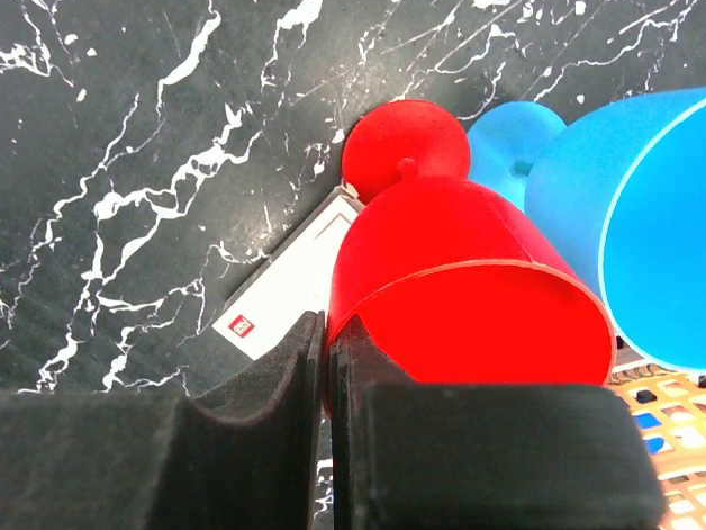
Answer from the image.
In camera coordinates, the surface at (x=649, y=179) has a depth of 18 cm.
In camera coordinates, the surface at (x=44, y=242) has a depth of 27 cm.
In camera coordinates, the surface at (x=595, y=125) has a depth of 15 cm.
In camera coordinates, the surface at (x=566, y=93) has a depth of 26 cm.
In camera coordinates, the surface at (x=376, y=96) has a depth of 26 cm.
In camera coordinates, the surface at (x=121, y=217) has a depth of 27 cm.
